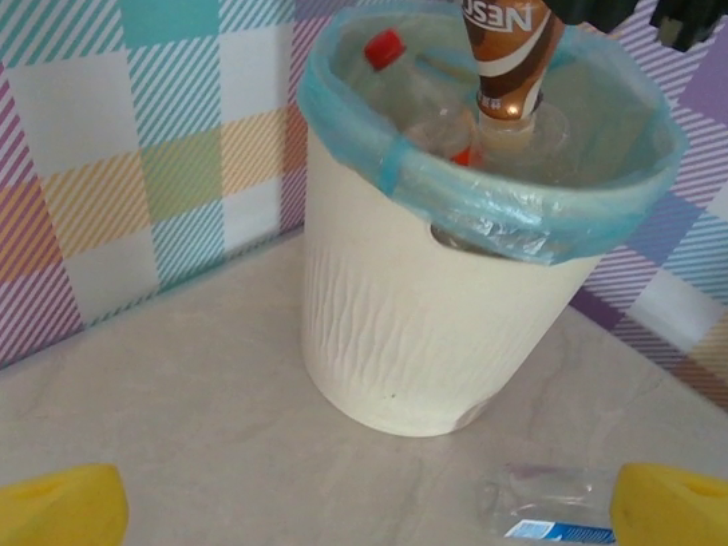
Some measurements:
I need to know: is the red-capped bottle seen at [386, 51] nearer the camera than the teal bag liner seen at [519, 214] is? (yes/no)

No.

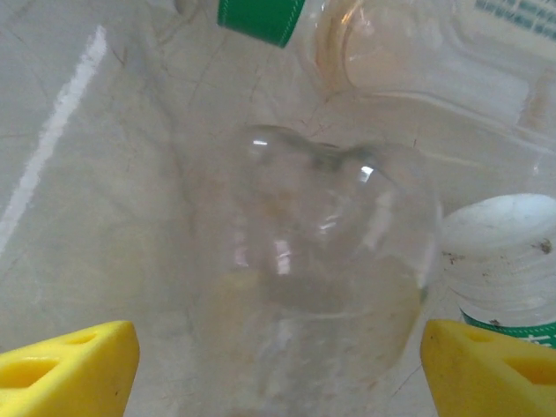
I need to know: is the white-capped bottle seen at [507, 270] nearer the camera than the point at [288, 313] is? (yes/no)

Yes.

